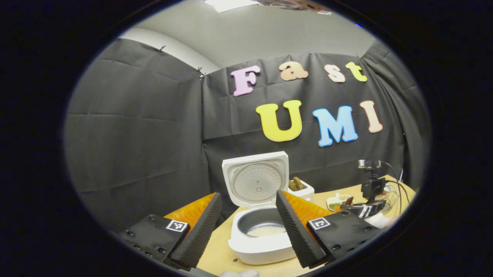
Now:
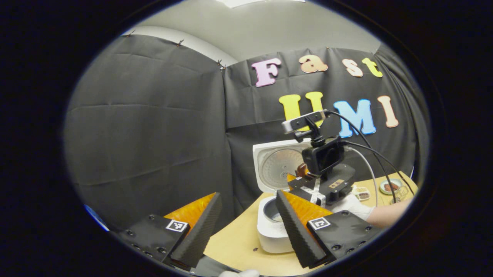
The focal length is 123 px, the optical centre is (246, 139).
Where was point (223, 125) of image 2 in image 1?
[199, 137]
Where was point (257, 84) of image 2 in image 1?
[235, 93]
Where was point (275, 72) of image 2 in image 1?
[253, 80]
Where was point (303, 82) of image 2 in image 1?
[281, 90]
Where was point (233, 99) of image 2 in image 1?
[210, 109]
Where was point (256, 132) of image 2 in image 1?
[232, 144]
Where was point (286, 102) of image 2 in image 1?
[263, 111]
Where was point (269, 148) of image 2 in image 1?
[239, 163]
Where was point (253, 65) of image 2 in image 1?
[232, 73]
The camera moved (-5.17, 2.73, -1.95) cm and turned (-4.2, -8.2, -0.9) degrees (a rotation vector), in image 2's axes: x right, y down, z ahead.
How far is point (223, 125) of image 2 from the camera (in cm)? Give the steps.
Match in image 1: (199, 137)
Lens distortion: small
With the camera's turn undone = (199, 137) rotated by (4.2, 8.2, 0.9) degrees = (218, 128)
Shift in x = 218 - 223 = -5 px, too small to triangulate
Depth ≈ 113.2 cm
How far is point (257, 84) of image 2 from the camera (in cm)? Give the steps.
Match in image 1: (235, 93)
Lens distortion: too large to triangulate
Depth ≈ 105.8 cm
